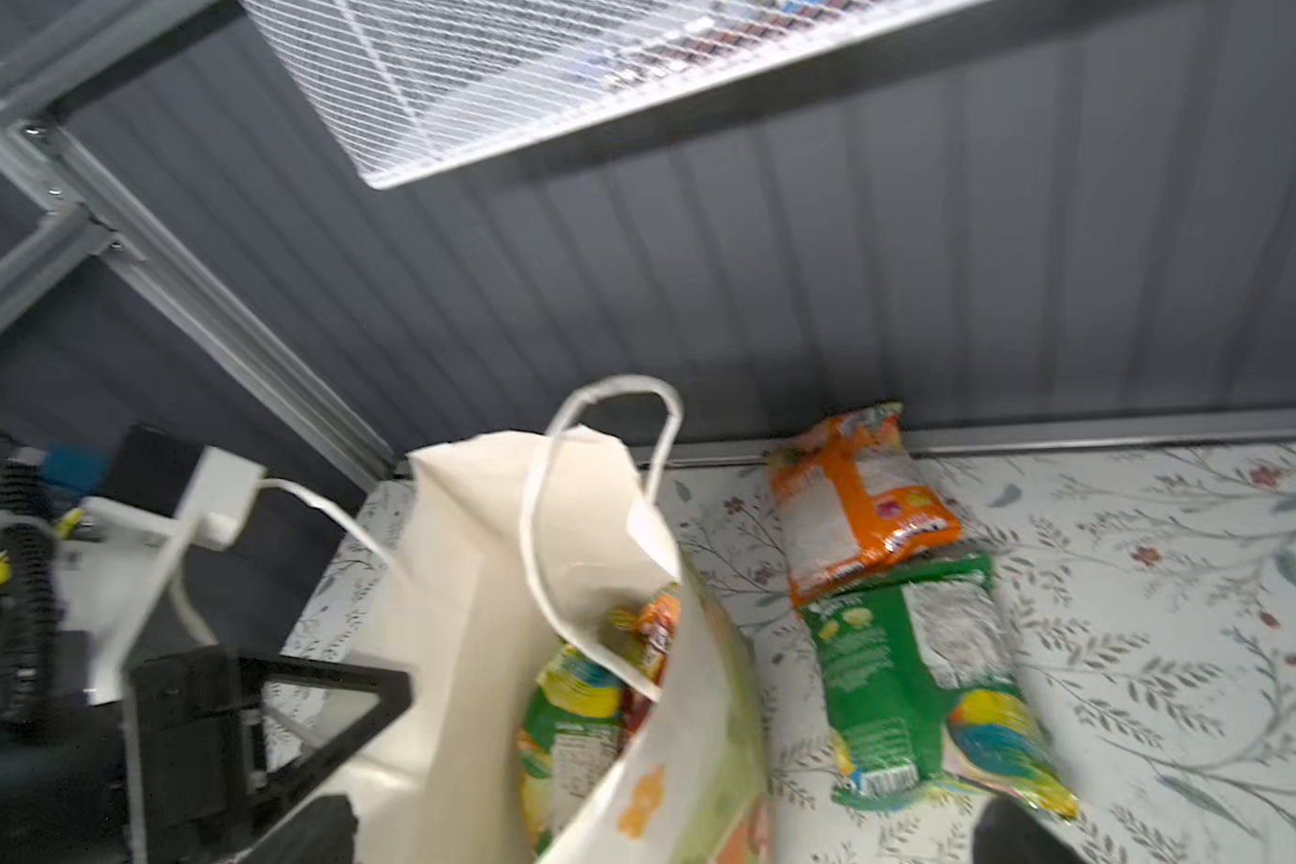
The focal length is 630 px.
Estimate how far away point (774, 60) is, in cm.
24.2
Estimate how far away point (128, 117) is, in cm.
51.7
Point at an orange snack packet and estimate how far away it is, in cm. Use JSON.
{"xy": [860, 512], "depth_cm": 47.6}
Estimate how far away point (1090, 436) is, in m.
0.48
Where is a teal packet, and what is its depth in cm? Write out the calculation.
Location: (929, 713)
Opposite edges: (828, 720), (1017, 684)
Size in pixels = sqrt((1017 - 828)**2 + (720 - 684)**2) = 192 px
True size ~ 11.4 cm
Depth = focal length * true size / size in pixels = 630 * 11.4 / 192 = 37.4 cm
